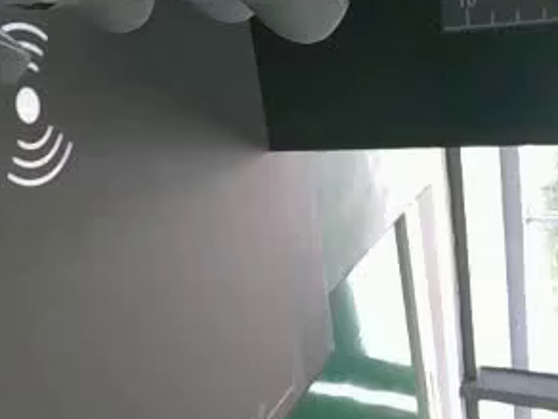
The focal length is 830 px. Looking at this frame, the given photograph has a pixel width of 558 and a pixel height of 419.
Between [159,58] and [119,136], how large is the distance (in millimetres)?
47

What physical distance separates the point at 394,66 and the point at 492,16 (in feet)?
0.16

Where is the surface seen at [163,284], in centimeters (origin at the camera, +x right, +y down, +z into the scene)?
(-5.3, 3.3, 36.4)

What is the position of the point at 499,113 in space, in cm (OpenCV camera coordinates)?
(9.4, -4.2, 38.7)

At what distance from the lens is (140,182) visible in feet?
1.14

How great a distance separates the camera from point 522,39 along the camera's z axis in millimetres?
371

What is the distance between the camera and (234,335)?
1.409 feet

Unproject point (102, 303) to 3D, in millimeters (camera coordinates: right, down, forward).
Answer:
(-71, 37, 320)

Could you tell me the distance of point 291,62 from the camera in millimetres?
419

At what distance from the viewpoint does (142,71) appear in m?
0.35

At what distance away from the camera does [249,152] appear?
438 millimetres

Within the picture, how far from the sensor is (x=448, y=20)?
0.38m

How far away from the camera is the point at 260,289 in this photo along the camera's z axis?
1.497 ft

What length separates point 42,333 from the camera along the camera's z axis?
0.28 meters

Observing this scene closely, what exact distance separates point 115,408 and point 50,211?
0.301 ft
